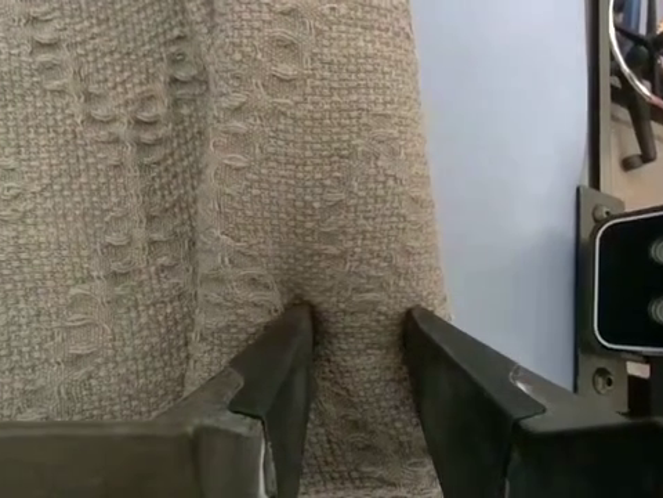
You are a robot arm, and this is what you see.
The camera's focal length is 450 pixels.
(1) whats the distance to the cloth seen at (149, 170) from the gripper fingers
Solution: 0.068 metres
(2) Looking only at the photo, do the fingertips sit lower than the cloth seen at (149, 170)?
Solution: yes
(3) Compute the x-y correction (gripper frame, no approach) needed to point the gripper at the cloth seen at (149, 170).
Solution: left by 0.054 metres and up by 0.036 metres
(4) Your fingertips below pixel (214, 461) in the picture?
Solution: no
